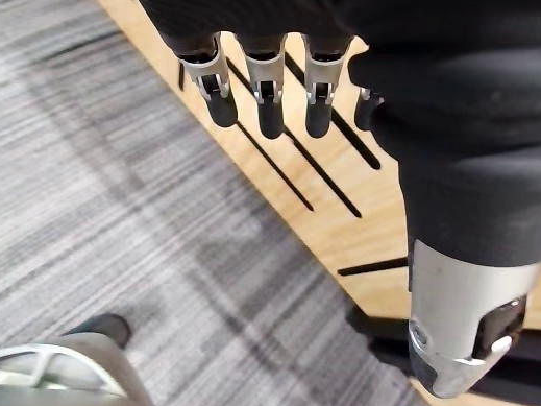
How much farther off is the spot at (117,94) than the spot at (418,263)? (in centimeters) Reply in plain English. 62.5 centimeters more distance.
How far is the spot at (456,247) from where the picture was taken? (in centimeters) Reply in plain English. Around 6.7 centimeters.
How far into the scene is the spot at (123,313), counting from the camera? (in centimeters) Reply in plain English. 58.3 centimeters, roughly.
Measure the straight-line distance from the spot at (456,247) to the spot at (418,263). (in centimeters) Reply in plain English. That's roughly 1.7 centimeters.
